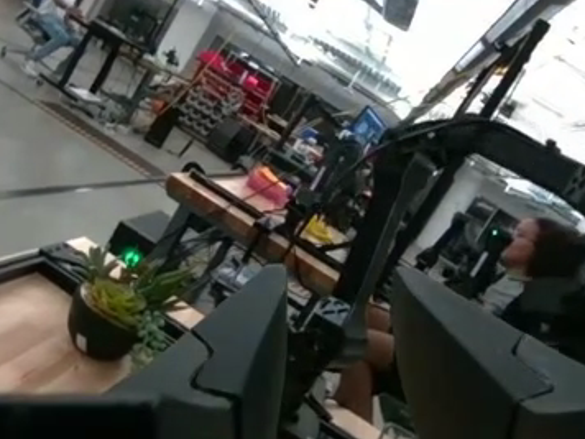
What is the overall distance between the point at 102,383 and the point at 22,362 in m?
0.09

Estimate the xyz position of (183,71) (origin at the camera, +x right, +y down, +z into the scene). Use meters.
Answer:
(-1.119, -1.520, 5.421)

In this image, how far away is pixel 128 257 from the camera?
83.32 inches

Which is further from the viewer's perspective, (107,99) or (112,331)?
(107,99)

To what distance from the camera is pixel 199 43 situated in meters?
5.37

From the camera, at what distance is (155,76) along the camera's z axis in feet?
18.14

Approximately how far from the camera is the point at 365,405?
0.76m

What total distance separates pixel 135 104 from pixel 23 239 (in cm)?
325.9

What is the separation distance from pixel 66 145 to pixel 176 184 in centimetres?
309.7

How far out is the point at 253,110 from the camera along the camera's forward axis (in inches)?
209.61

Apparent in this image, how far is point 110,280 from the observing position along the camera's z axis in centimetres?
62.5

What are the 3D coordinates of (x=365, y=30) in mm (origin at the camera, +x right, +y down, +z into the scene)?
(696, -1798, 4983)

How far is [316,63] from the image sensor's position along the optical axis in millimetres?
5176

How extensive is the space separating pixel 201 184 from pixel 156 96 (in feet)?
13.37

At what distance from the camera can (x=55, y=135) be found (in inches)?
175.44

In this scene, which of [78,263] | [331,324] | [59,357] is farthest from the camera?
[78,263]

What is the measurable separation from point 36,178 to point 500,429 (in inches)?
149.46

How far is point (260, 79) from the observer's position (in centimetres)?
529.4

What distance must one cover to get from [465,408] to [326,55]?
533.3 cm

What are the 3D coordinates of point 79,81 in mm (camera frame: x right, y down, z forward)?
(-2277, -1482, 5660)

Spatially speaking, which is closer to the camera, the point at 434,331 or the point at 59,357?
the point at 434,331

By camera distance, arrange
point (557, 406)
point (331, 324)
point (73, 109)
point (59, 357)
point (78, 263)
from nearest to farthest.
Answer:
1. point (557, 406)
2. point (59, 357)
3. point (331, 324)
4. point (78, 263)
5. point (73, 109)

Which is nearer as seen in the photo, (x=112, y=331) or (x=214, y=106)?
(x=112, y=331)
